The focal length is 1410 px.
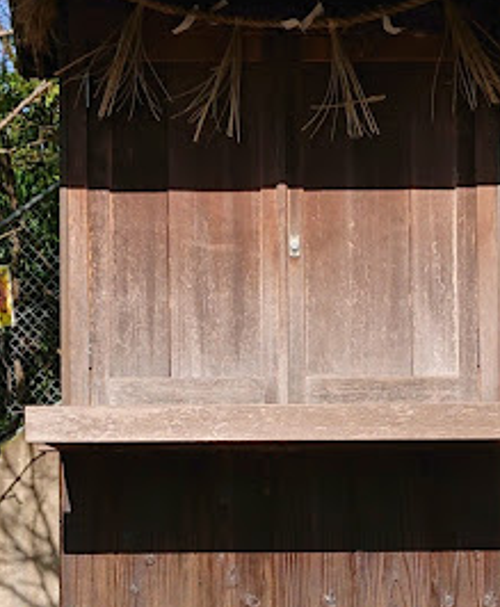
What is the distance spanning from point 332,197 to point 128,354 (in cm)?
102

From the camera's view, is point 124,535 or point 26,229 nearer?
point 124,535

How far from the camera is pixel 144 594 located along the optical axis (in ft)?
18.5

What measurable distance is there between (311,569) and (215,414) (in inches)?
37.7

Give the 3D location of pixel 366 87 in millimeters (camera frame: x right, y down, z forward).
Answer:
(466, -857, 5712)

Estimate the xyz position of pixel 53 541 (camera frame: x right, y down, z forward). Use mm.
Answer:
(-1545, 1876, 10989)

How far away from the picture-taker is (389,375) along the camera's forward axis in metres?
5.48

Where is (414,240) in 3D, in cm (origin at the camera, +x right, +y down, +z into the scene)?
(65, -25, 561)

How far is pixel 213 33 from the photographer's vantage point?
18.8 feet

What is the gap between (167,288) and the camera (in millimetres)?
5588

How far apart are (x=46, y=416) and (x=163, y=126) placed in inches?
52.7

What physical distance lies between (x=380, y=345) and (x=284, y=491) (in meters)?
0.73

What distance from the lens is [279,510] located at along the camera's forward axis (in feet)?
18.7

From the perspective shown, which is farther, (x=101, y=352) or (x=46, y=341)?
(x=46, y=341)

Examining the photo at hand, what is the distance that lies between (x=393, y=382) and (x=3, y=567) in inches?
247

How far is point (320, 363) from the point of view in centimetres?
552

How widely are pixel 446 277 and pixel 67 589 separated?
6.43 ft

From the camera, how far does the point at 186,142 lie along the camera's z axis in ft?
18.7

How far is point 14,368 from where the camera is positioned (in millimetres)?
11524

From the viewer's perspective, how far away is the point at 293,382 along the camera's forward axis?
546 cm
